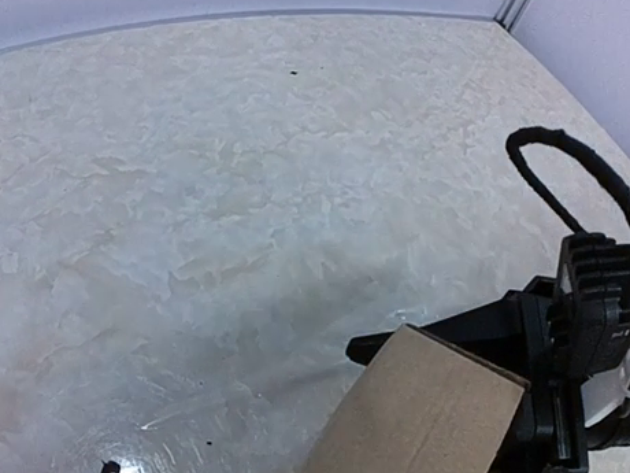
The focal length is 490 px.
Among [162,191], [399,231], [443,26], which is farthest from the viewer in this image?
[443,26]

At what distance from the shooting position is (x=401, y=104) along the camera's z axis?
1.650 ft

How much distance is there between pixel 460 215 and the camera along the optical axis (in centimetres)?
42.3

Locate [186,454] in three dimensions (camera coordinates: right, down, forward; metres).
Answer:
(-0.074, 0.124, 0.251)

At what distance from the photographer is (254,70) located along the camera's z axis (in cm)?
47.4

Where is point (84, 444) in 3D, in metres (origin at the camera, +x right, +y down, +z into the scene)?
(-0.133, 0.117, 0.237)

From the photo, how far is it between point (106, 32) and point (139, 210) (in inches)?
10.10

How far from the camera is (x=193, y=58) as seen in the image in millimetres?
464

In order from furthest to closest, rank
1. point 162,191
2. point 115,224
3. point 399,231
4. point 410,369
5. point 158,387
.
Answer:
point 399,231, point 162,191, point 115,224, point 158,387, point 410,369

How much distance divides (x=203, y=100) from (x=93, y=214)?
15.8 centimetres

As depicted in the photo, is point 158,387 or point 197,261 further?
point 197,261

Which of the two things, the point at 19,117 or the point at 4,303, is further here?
the point at 19,117

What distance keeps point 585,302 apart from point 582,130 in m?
0.580

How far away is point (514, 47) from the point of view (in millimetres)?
702

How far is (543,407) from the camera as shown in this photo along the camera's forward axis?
0.568ft

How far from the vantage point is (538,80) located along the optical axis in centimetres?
65.2

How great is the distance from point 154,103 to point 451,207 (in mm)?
285

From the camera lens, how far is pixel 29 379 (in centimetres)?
25.0

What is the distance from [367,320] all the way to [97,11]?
0.446m

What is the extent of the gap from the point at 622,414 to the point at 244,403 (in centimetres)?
20.9

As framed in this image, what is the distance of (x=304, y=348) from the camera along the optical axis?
12.22 inches

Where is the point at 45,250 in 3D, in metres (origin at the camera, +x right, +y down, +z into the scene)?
(-0.188, 0.007, 0.302)

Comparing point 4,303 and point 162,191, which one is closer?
point 4,303
